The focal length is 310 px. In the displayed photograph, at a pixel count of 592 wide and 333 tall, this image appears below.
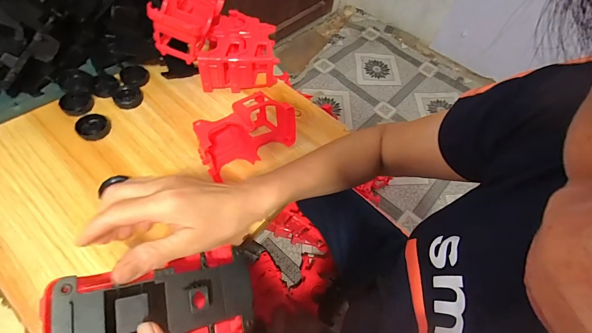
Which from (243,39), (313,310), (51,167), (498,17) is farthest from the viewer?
(498,17)

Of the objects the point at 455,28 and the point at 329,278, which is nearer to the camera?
the point at 329,278

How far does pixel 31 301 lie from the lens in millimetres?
368

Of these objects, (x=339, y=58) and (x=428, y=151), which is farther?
(x=339, y=58)

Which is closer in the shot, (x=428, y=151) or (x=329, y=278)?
(x=428, y=151)

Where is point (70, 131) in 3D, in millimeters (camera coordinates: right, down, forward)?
(-364, -57, 504)

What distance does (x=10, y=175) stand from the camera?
45.6cm

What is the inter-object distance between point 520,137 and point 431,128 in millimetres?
109

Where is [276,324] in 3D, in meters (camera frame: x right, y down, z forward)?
(-0.052, 0.429, 0.848)

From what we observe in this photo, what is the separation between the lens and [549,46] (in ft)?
4.518

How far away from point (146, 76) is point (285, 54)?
1.080 metres

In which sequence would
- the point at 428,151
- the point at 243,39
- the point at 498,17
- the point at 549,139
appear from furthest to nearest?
the point at 498,17
the point at 243,39
the point at 428,151
the point at 549,139

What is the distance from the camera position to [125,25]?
1.720ft

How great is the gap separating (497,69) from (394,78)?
1.828ft

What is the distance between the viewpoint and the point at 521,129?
227mm

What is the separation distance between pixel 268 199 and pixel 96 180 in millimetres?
319

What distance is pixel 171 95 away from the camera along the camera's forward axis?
0.572m

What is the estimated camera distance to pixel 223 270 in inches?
11.45

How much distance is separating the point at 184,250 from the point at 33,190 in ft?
1.148

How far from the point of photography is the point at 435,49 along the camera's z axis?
1.650 m

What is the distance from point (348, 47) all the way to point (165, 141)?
1.310m

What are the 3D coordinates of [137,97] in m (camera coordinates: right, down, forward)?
(-0.274, -0.120, 0.541)

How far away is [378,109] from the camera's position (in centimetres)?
138.0
